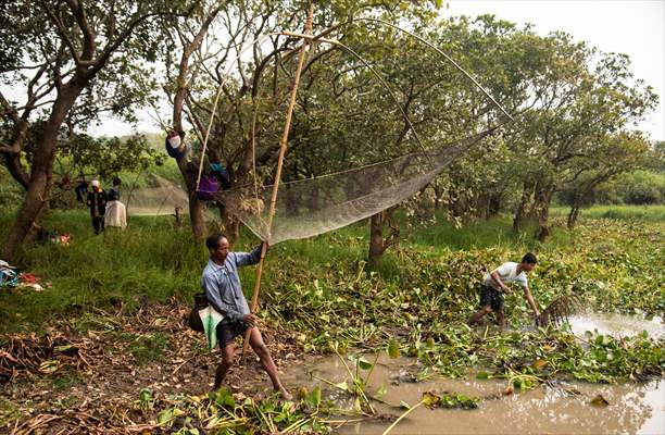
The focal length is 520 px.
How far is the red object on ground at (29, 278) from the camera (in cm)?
529.3
